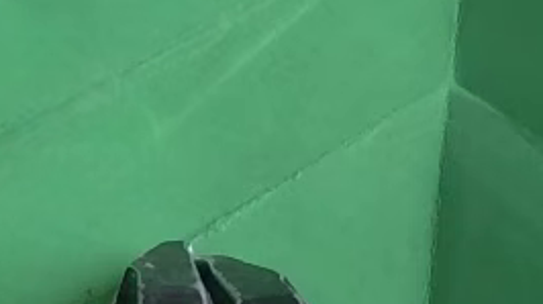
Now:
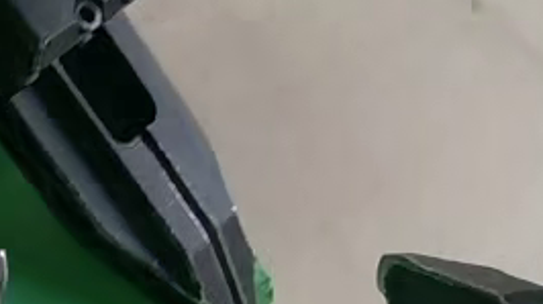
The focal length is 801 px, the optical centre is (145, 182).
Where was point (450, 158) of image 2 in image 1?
out of view
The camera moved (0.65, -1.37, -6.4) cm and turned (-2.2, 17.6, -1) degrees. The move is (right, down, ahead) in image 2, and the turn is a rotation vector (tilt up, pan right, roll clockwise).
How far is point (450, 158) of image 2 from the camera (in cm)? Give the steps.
In image 1: out of view, so can't triangulate
Depth ≈ 21.5 cm
